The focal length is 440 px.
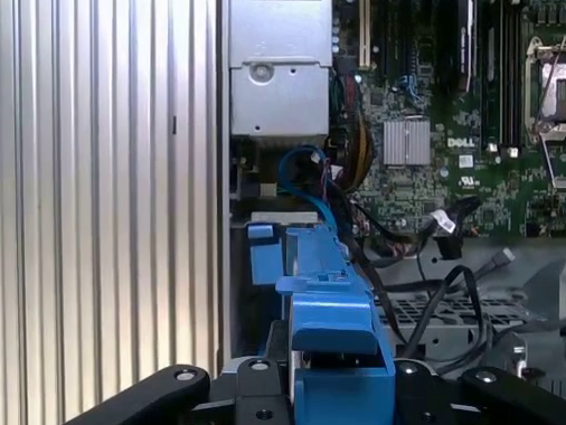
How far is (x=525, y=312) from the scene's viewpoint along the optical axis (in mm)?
384

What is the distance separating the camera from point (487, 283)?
44.1 cm

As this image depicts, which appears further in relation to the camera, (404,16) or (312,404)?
(404,16)

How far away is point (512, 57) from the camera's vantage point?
16.15 inches

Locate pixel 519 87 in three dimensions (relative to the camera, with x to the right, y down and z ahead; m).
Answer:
(0.225, -0.119, 0.413)

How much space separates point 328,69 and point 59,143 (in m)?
0.31

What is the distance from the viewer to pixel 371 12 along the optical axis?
16.23 inches

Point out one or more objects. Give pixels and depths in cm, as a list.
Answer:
- disk (329, 341): 10.6 cm
- slatted table (94, 152): 45.6 cm
- mobo (430, 73): 41.9 cm
- PSU (279, 39): 27.8 cm

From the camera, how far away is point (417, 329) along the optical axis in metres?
0.25

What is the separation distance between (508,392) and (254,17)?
0.822 feet

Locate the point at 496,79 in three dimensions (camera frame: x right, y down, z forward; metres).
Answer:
(0.194, -0.121, 0.396)

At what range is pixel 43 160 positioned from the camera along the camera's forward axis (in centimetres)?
45.4

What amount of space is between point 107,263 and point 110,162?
105 millimetres

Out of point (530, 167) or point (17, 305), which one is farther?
point (17, 305)

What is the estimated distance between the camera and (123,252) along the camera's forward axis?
1.510 feet

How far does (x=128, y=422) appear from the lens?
90 mm

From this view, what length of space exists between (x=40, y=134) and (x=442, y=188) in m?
0.41
